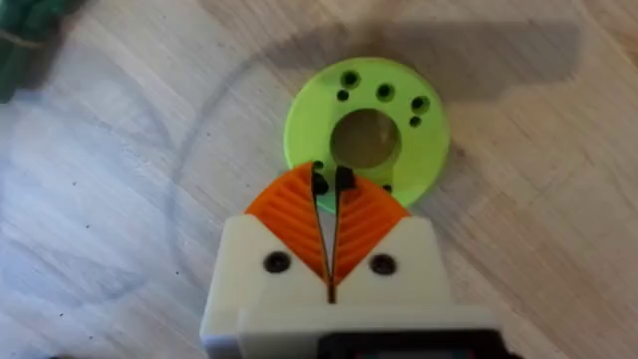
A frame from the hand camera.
Figure out whether pixel [358, 197] or pixel [64, 304] is nearer the camera.
pixel [358, 197]

Figure out whether pixel [47, 282] or pixel [517, 65] is nearer the camera.
pixel [517, 65]

Tell me how far into the scene the lime green disc at [419, 130] sits, measured from the camera.
8.1 inches

Find the distance between the vegetable at [24, 29] and the camera.
7.8 inches

What is the distance between the vegetable at [24, 29] and pixel [307, 94], measured point to point?
6.2 inches

